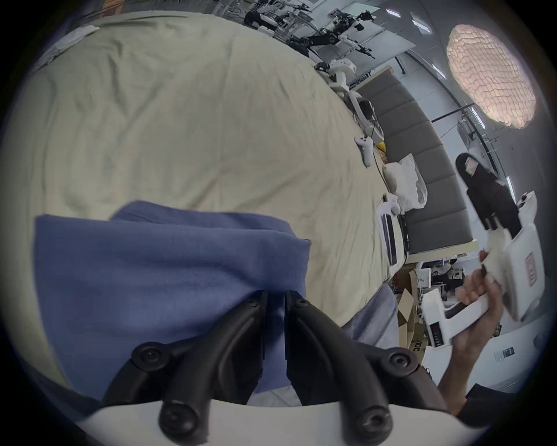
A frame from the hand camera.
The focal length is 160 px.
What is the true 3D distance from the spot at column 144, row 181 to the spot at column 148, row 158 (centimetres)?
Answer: As the crow flies, the spot at column 144, row 181 to the spot at column 148, row 158 is 2.5 centimetres.
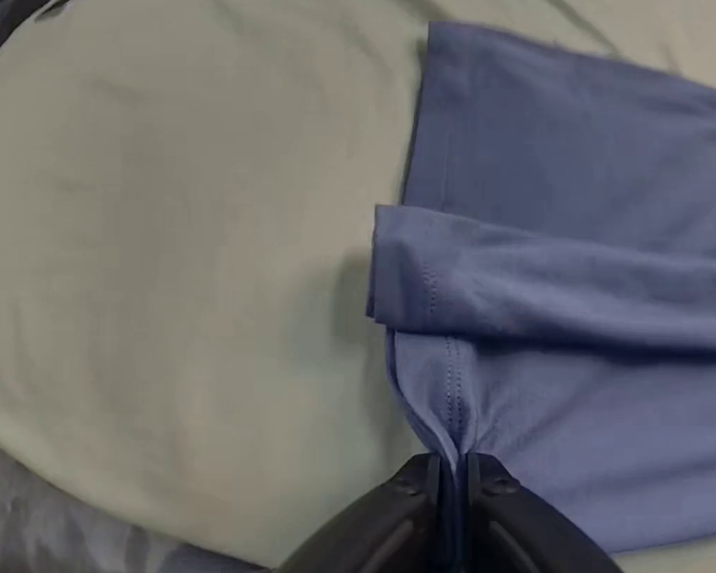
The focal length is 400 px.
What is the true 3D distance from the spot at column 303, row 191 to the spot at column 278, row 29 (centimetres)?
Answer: As the crow flies, the spot at column 303, row 191 to the spot at column 278, row 29 is 16.2 centimetres.
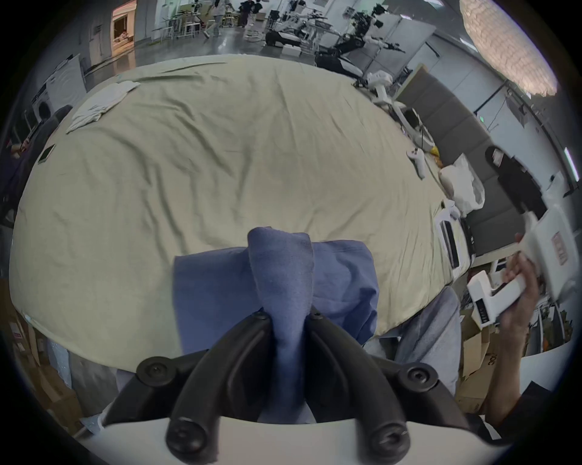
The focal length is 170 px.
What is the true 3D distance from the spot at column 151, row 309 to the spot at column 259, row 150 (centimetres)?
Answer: As the crow flies, the spot at column 151, row 309 to the spot at column 259, row 150 is 29.2 centimetres.
